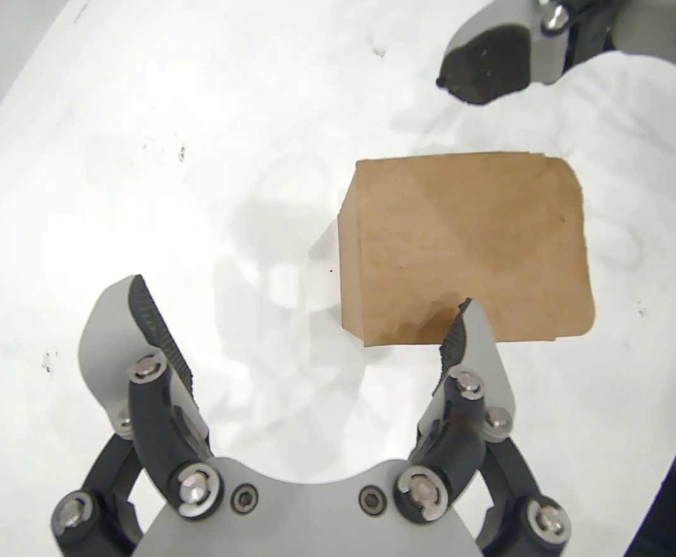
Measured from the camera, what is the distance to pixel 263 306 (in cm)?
20.2

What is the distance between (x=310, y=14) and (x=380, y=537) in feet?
0.976

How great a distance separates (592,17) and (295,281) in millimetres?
184

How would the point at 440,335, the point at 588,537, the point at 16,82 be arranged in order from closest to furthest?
the point at 440,335 → the point at 16,82 → the point at 588,537

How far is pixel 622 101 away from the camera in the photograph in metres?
0.244

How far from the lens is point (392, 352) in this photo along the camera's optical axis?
0.210 m

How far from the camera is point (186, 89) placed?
0.677ft

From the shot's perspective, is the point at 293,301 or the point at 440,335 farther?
the point at 293,301

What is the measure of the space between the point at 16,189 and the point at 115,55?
0.403 feet

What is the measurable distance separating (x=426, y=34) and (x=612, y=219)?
19.7 centimetres

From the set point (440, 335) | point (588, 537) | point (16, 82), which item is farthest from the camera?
point (588, 537)

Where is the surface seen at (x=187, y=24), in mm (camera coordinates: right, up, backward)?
(-111, 190, -210)

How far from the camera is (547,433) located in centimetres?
21.9

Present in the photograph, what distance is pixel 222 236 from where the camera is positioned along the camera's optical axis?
0.664 ft

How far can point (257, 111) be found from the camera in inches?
8.31

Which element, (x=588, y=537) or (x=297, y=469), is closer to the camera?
(x=297, y=469)

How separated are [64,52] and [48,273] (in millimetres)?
169

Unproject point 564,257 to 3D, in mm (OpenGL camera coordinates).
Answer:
(95, 9, -132)

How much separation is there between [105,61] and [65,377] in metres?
0.233

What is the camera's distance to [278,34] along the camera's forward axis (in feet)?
0.711

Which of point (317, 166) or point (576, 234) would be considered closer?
point (576, 234)

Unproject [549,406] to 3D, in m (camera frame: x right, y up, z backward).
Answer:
(0.151, -0.091, -0.220)

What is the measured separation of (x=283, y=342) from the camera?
0.663ft
